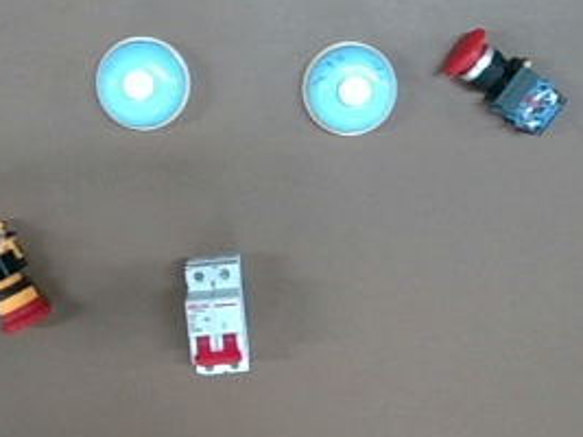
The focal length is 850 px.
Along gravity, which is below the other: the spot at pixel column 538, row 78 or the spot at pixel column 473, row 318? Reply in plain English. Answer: The one that's lower is the spot at pixel column 473, row 318.
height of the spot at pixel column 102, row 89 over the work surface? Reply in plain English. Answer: The spot at pixel column 102, row 89 is 1.8 centimetres above the work surface.
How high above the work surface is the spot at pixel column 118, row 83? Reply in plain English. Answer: Relative to the work surface, the height of the spot at pixel column 118, row 83 is 2.5 centimetres.
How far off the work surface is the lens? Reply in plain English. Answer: The lens's height over the work surface is 59.4 centimetres.
